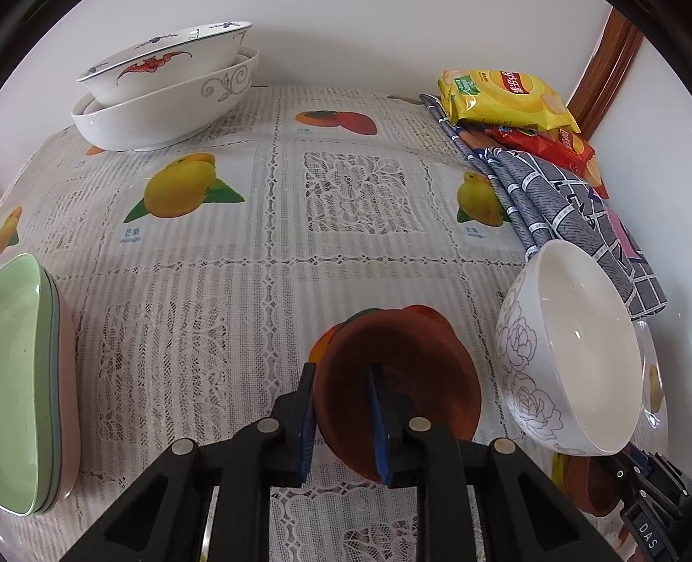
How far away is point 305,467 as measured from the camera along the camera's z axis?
6.6 cm

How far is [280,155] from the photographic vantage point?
20.1 cm

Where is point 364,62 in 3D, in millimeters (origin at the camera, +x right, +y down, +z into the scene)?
(27, -306, 305)

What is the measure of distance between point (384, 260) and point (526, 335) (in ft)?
0.307

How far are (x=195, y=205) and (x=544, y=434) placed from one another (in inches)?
9.31

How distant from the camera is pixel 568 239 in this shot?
163mm

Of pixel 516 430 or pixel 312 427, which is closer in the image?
pixel 312 427

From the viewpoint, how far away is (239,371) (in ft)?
0.391

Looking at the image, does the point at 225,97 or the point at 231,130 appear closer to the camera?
the point at 225,97

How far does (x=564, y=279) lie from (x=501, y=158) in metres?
0.133

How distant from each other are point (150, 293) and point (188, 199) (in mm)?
73

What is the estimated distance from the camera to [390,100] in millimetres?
320

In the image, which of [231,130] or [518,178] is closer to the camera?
[518,178]

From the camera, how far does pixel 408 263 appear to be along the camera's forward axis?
6.71 inches

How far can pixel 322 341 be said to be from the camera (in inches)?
5.33

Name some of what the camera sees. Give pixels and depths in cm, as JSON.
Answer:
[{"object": "tablecloth", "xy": [273, 275], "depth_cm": 14.9}]

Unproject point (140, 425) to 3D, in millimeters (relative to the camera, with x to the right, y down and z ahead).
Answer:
(-98, 67, 94)

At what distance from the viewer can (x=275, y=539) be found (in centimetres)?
8.1
